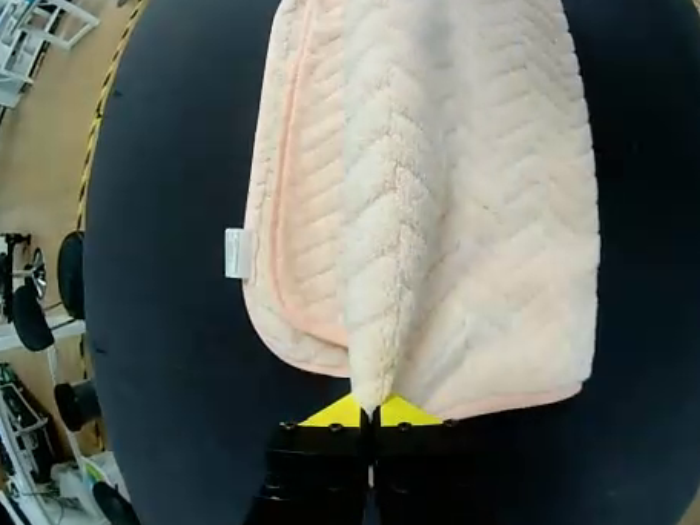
Input: The spot at pixel (528, 349) further away than the spot at pixel (304, 152)? Reply YES or NO.
Output: NO
Input: What is the Euclidean distance between the spot at pixel (584, 163) and the spot at pixel (530, 191)? Use m.
Output: About 0.041 metres apart.
Input: Give the depth of the spot at pixel (516, 481) relative to the camera. Use m.
Output: Around 0.167 metres.
Input: Calculate the distance from the spot at pixel (304, 152) to the spot at pixel (528, 349). Use m.
Output: Just about 0.160 metres.
Input: Does the camera see the spot at pixel (246, 172) from a shorter distance than the spot at pixel (530, 191)? Reply YES or NO.
Output: NO
